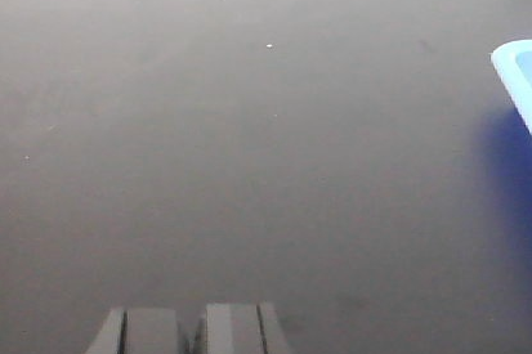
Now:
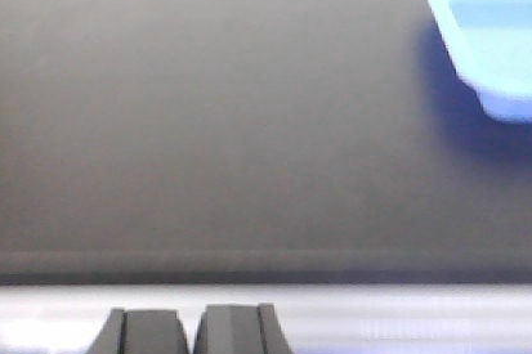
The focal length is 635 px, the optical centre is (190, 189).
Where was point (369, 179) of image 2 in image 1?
out of view
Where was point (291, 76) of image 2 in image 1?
[330, 217]
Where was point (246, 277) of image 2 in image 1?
out of view
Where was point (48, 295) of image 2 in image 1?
out of view
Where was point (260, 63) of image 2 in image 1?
[284, 191]
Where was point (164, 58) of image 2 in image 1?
[150, 179]
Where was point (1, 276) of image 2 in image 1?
out of view
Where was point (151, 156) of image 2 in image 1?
out of view
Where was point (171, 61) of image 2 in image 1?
[161, 184]
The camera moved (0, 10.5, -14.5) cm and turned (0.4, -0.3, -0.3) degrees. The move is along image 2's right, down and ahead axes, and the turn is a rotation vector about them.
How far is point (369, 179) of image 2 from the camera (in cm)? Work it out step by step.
In image 1: out of view, so can't triangulate
Estimated depth: about 37.7 cm
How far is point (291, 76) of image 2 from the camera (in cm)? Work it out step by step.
In image 1: (330, 217)
Lens distortion: small
Without the rotation = (330, 217) rotated by (-0.4, 0.3, 0.3) degrees = (333, 222)
Disparity in y = 222 - 76 = 146 px
Pixels from centre = 222 - 189 = 33 px
Depth = (focal length * move down - pixels from centre * move ahead) / disparity = (635 * 10.5 - 33 * (-14.5)) / 146 = (6667.5 - (-478.5)) / 146 = 7146 / 146 = 48.9 cm
